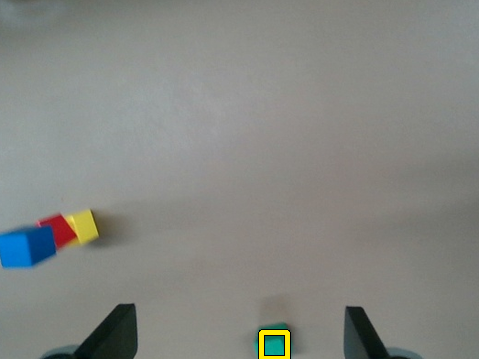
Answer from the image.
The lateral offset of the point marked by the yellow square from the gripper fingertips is 2.4 cm right.
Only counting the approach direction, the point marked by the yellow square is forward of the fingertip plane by 37.3 cm.
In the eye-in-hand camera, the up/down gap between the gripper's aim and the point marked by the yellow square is 23.9 cm down.
